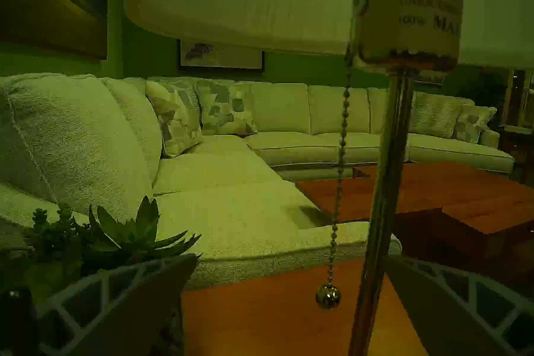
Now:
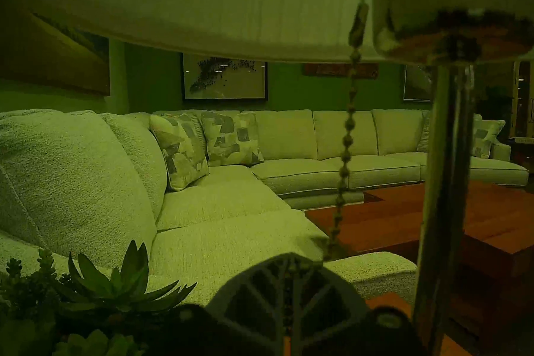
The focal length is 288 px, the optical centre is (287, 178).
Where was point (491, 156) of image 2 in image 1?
[479, 142]
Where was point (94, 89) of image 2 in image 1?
[92, 52]
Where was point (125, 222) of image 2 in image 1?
[127, 183]
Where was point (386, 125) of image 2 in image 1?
[379, 104]
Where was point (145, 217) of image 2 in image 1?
[143, 181]
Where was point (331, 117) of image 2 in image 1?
[327, 92]
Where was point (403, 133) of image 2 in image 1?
hidden
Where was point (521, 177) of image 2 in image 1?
[506, 164]
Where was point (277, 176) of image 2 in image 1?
[270, 148]
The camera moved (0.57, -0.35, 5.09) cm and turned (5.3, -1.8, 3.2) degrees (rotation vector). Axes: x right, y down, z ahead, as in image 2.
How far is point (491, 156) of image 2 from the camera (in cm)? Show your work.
Same point in image 1: (479, 142)
Lens distortion: too large to triangulate
Depth by eye ≈ 244.4 cm
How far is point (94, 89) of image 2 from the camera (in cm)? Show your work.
Same point in image 1: (92, 52)
Lens distortion: too large to triangulate
Depth by eye ≈ 146.9 cm
